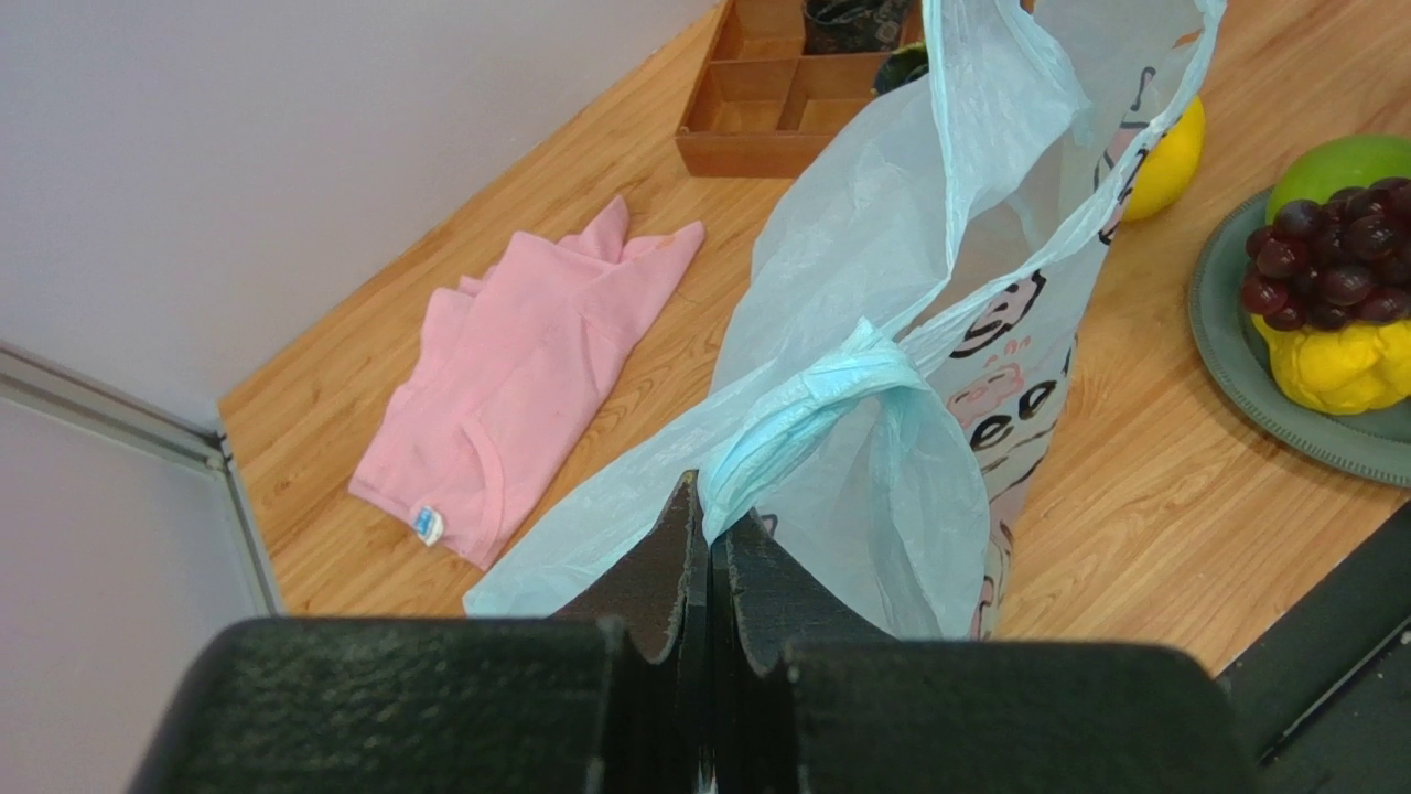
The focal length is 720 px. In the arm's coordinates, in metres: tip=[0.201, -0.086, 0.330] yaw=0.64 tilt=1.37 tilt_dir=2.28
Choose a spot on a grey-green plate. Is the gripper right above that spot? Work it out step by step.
Grey-green plate: pixel (1359, 442)
Going straight down, the gripper lands at: (882, 680)
Offset right in the image ≈ 0.270 m
Offset up in the image ≈ 0.112 m
Image right, in the arm's axes = (cos(yaw), sin(yaw)) = (cos(0.64), sin(0.64)) = (0.802, 0.597)
Image up, in the arm's axes = (-sin(yaw), cos(yaw)) = (-0.597, 0.802)
Move = offset right × image right + offset up × image up = 0.270 × (0.802, 0.597) + 0.112 × (-0.597, 0.802) = (0.150, 0.251) m
New position = tip + move = (0.201, -0.086) + (0.150, 0.251) = (0.351, 0.165) m
Length of the move = √(0.150² + 0.251²) = 0.292 m
Lined up (within 0.02 m)? 0.292 ≥ 0.02, so no
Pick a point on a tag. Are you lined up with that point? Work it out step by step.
Tag: pixel (428, 525)
Going straight down, the gripper lands at: (882, 680)
Offset right in the image ≈ -0.321 m
Offset up in the image ≈ 0.113 m
Image right, in the arm's axes = (cos(yaw), sin(yaw)) = (cos(0.64), sin(0.64)) = (0.802, 0.597)
Image up, in the arm's axes = (-sin(yaw), cos(yaw)) = (-0.597, 0.802)
Move = offset right × image right + offset up × image up = -0.321 × (0.802, 0.597) + 0.113 × (-0.597, 0.802) = (-0.325, -0.101) m
New position = tip + move = (0.201, -0.086) + (-0.325, -0.101) = (-0.124, -0.187) m
Length of the move = √((-0.325)² + (-0.101)²) = 0.340 m
Lined up (within 0.02 m)? 0.340 ≥ 0.02, so no
